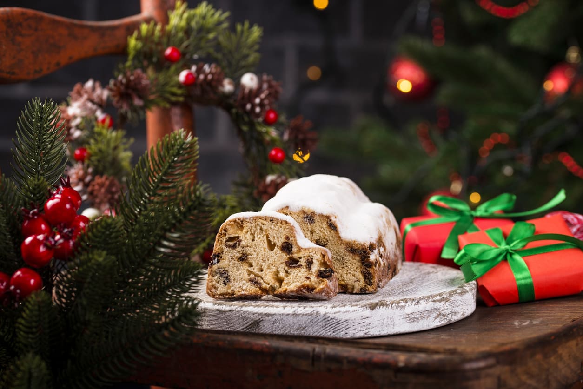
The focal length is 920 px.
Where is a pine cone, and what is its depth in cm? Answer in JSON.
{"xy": [259, 96], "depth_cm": 76.9}
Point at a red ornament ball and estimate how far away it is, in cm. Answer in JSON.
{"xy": [408, 80], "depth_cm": 124.9}
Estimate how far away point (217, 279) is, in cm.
63.8
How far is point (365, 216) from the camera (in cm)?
68.2
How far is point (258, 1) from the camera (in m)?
1.415
